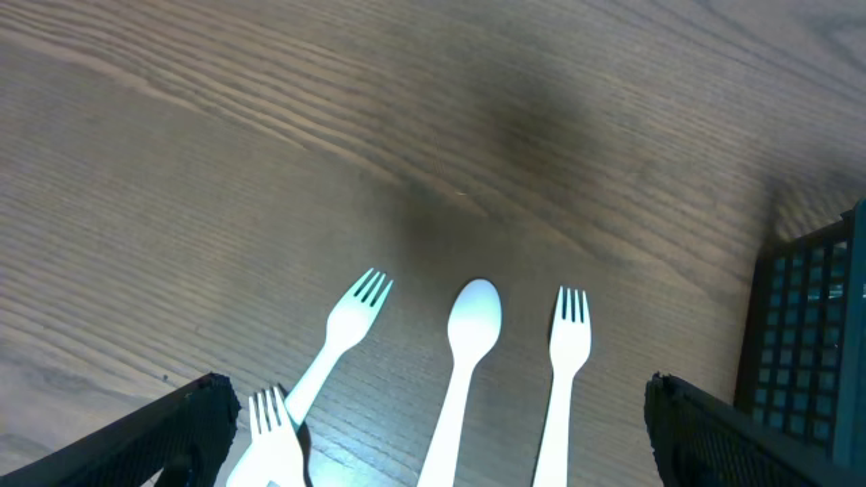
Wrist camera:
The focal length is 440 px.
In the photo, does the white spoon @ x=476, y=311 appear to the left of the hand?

no

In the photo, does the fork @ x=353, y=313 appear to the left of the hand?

yes

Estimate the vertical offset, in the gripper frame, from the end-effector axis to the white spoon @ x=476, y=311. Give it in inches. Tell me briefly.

You'd move 3.6 inches down.

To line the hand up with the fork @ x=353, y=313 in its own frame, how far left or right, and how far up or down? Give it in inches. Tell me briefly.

Move 2.0 inches left and 3.5 inches down.

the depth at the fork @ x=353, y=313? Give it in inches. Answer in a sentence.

By my estimate, the fork @ x=353, y=313 is 10.9 inches from the camera.

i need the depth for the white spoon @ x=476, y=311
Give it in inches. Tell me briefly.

The depth of the white spoon @ x=476, y=311 is 11.1 inches.

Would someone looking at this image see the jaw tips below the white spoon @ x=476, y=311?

Yes.

